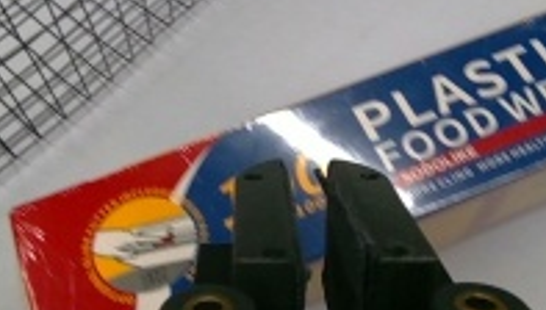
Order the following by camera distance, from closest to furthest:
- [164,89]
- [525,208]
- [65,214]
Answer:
[65,214] < [525,208] < [164,89]

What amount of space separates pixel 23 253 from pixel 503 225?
17.2cm

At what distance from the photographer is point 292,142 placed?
0.19m

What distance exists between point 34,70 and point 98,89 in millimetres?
33

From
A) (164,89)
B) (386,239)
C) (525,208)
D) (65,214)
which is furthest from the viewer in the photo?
(164,89)

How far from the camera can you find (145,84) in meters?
0.27

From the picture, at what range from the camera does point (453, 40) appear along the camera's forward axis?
0.910 feet

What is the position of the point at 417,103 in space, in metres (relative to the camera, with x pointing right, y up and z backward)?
(0.047, 0.017, -0.197)

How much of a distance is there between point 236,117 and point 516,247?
0.403 ft

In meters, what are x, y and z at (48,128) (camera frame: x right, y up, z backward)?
(-0.097, 0.011, -0.256)

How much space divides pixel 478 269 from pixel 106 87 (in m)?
0.17

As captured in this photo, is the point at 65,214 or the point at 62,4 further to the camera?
the point at 62,4

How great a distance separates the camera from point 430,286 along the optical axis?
7.5cm

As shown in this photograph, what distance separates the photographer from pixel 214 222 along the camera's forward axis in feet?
0.58

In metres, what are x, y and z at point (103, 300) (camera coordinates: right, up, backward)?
(-0.047, -0.041, -0.166)

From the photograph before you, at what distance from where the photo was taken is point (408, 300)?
0.08m

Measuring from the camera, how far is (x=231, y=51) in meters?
0.28

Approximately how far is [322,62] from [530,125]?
104 millimetres

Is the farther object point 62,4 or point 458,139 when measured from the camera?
point 62,4

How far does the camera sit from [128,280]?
6.67 inches

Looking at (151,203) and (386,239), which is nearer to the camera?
(386,239)

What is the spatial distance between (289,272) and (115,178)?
0.398ft

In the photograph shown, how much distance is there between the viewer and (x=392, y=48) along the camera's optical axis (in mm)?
275
